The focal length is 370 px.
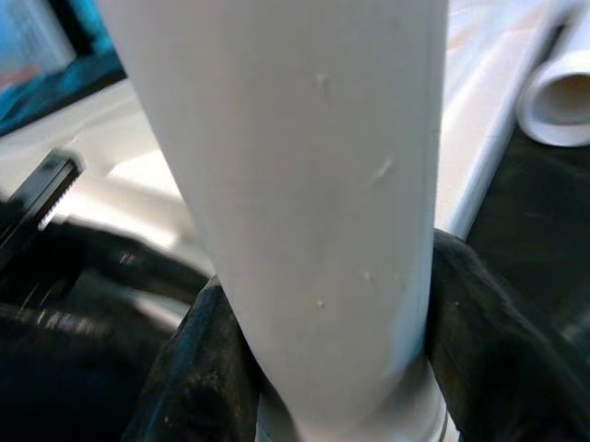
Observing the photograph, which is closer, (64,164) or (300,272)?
(300,272)

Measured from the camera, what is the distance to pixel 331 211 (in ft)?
0.169

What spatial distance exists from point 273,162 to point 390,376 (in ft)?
0.142

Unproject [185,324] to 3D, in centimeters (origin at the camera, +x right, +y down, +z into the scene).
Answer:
(-1.9, 1.9, 6.5)

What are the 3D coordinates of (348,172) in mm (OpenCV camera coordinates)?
(7, -6, 50)

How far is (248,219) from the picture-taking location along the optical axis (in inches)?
2.07

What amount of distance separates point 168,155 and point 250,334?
3.2cm

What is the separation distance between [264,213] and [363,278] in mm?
17

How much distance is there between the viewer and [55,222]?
0.147 m

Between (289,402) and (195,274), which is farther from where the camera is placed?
(195,274)

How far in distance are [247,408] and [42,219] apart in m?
0.126

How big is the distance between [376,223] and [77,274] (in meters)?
0.133

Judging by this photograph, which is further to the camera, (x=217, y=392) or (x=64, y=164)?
(x=64, y=164)

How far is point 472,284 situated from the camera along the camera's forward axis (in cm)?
6.1

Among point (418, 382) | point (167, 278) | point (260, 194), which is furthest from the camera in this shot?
point (167, 278)

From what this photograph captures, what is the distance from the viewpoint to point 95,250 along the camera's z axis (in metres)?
0.139

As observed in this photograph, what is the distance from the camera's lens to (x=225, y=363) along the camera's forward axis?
0.058 m

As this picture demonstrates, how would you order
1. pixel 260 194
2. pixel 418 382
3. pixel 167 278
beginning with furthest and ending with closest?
pixel 167 278
pixel 418 382
pixel 260 194

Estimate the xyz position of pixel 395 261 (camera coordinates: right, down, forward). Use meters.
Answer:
(0.015, 0.007, 0.056)

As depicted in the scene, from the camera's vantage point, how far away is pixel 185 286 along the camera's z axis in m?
0.138

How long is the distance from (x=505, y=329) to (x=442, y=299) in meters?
0.010

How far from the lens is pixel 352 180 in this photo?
5.1cm

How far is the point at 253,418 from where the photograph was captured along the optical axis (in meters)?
0.066
